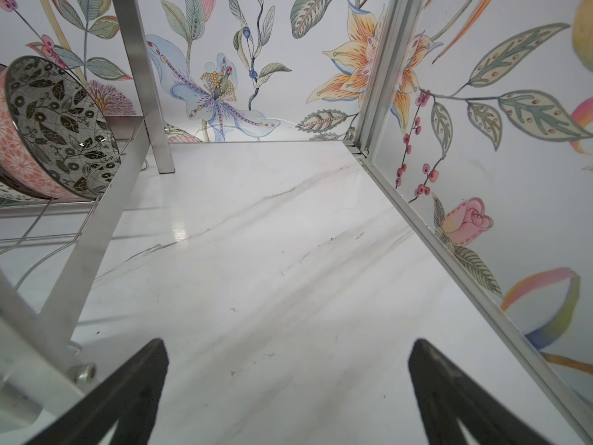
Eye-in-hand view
**Question:** What depth does the camera see point column 165, row 111 at? (Unit: centimetres) A rough figure will do. Answer in a sentence.
**Answer:** The distance between the camera and point column 165, row 111 comes out to 41 cm.

**Question:** What is the depth value of point column 394, row 305? (Unit: centimetres) A rough figure will do. Answer in a sentence.
**Answer:** Seen from the camera, point column 394, row 305 lies at a depth of 23 cm.

**Question:** What is the distance between the camera and point column 352, row 363? (Unit: centimetres) A rough figure will do. Answer in a sentence.
**Answer:** Point column 352, row 363 sits 19 cm from the camera.

**Question:** Need depth of point column 278, row 87 from the camera. (Unit: centimetres) A rough figure will do. Answer in a sentence.
**Answer:** The distance between the lens and point column 278, row 87 is 44 cm.

**Question:** What distance separates point column 189, row 131 from the camera? (Unit: centimetres) A rough figure will do. Answer in a sentence.
**Answer:** Along the camera's viewing axis, point column 189, row 131 is 44 cm out.

